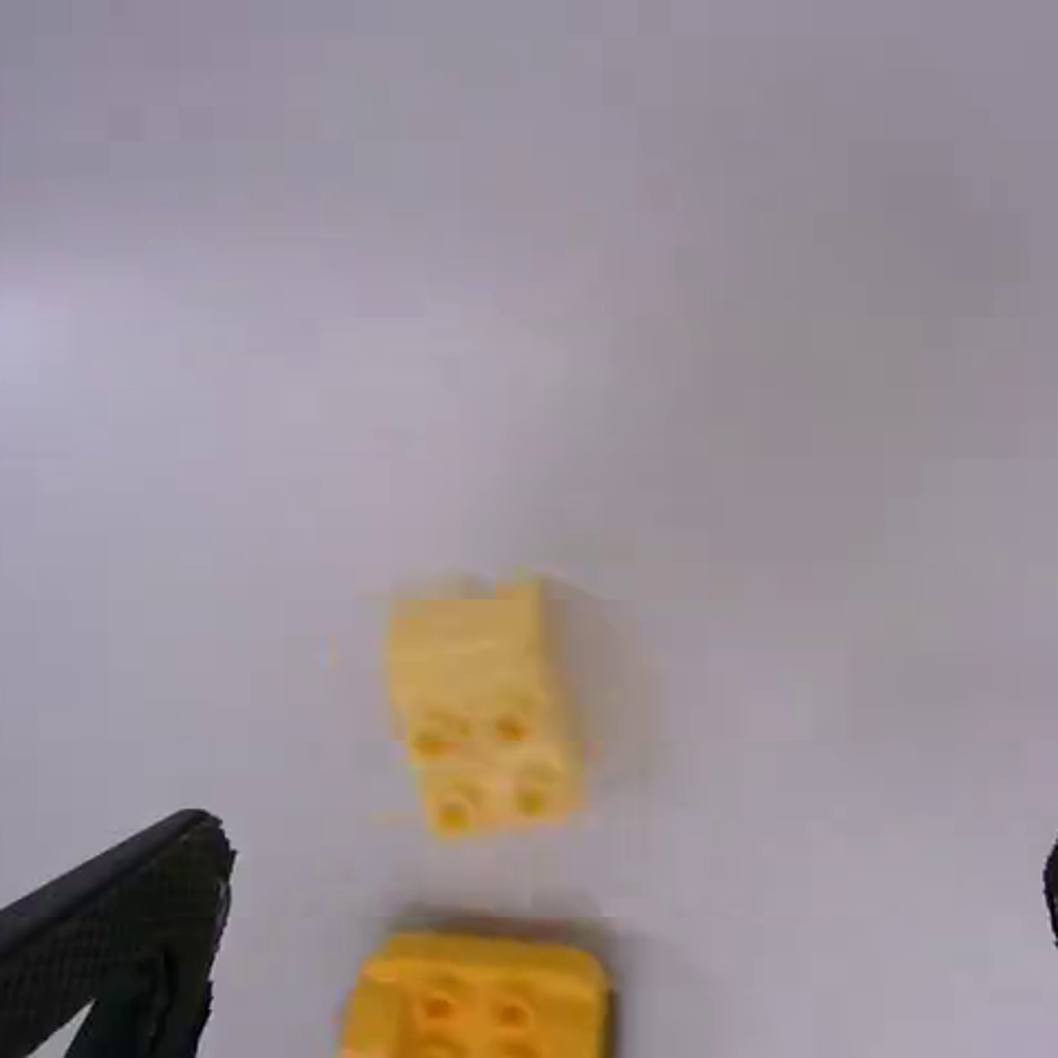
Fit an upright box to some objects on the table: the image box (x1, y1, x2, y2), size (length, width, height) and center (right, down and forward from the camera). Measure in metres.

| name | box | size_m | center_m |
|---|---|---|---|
| yellow toy brick | [388, 580, 582, 838] | [0.044, 0.032, 0.021] | [-0.007, 0.034, 0.176] |

